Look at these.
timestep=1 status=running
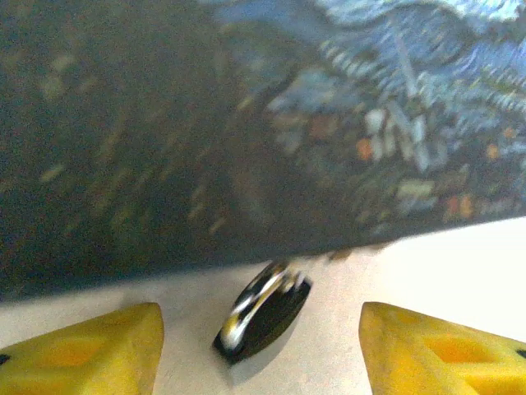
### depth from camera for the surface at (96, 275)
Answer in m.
0.09

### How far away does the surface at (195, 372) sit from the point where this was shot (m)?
0.10

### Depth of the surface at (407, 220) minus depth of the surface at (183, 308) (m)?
0.06

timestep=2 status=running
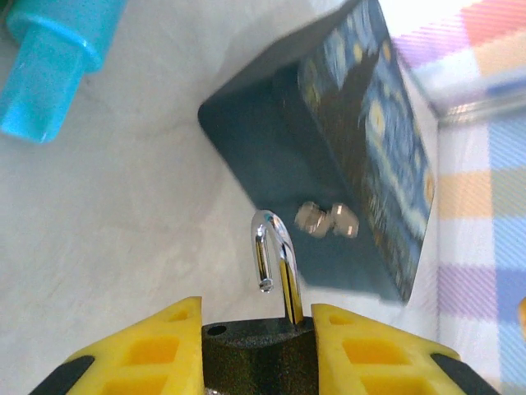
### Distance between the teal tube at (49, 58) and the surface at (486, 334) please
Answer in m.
0.67

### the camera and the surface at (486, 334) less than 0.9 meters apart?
yep

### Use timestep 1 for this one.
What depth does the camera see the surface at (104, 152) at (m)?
0.10

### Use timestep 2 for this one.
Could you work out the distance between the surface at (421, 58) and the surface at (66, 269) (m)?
0.57

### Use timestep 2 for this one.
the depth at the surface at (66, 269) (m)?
0.13

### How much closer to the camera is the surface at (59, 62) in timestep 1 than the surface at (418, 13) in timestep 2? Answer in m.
0.33

